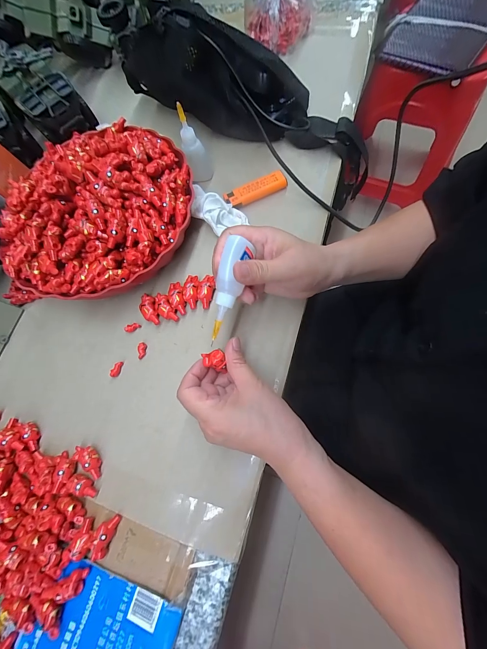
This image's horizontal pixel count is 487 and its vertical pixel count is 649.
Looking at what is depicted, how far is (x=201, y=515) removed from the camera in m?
0.258

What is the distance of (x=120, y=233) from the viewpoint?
0.273m

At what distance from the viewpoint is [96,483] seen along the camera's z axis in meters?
0.276

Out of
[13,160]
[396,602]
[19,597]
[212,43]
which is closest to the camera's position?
[396,602]

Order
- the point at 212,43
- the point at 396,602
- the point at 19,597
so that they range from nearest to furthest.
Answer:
the point at 396,602, the point at 19,597, the point at 212,43

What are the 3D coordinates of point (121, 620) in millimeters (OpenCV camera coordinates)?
(-107, 258, 239)

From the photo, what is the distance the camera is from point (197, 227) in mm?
336

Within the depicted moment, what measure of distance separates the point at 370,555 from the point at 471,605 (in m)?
0.063

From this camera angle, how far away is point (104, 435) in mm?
288

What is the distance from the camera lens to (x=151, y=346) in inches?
12.17

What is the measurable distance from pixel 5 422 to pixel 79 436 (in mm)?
97

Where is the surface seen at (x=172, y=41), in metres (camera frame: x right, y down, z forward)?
(-0.082, -0.327, 0.304)

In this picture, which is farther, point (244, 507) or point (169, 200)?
point (169, 200)

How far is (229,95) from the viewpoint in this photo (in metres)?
0.334

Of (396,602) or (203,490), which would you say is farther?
(203,490)

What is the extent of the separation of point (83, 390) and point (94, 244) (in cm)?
16.2

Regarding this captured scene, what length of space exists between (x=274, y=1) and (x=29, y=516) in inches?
27.76

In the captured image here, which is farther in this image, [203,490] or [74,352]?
[74,352]

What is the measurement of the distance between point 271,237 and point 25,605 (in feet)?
1.294

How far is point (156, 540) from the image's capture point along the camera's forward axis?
0.840 ft

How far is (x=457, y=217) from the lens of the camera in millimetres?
237

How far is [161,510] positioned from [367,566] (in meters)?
0.180

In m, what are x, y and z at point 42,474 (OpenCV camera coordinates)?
(-0.200, 0.149, 0.269)
